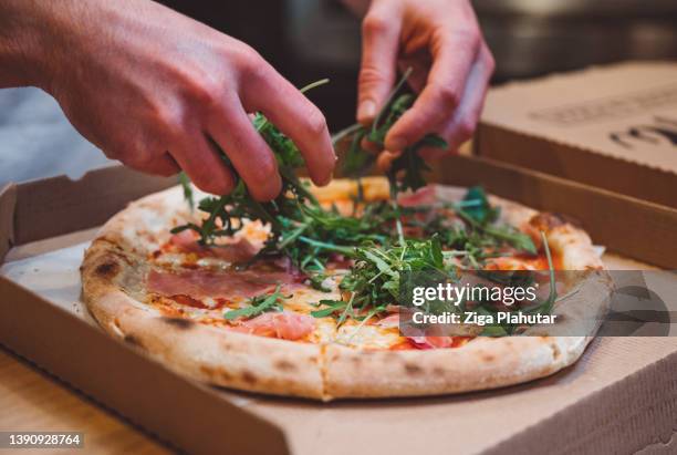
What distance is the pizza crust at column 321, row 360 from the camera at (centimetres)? about 67.2cm
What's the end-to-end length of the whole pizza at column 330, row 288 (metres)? about 0.312m
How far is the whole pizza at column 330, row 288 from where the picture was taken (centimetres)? about 79.7cm
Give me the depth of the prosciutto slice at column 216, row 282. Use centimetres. about 79.4cm
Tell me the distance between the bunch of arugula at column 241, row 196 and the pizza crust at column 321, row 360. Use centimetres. about 16.5cm
